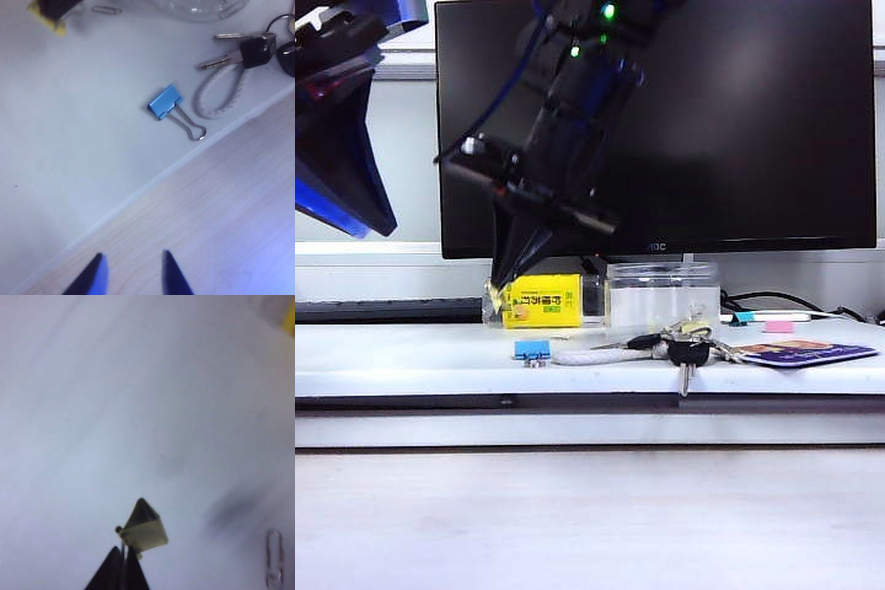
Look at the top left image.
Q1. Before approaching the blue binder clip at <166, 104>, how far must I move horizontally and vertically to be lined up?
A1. Just 0.4 inches to the right and 0.2 inches up.

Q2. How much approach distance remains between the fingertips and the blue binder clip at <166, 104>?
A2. Roughly 5.4 inches ahead of the tips.

